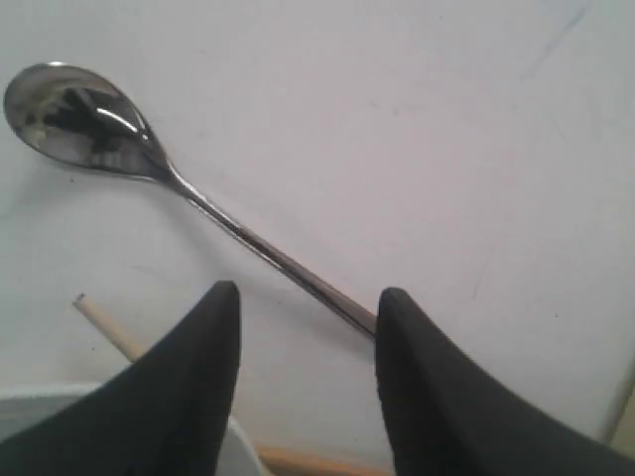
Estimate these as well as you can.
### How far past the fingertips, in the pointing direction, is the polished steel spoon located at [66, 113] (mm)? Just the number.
53

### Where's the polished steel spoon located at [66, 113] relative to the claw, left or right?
left

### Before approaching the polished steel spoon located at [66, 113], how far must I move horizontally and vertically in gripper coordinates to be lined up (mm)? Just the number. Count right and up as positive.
[-75, 49]

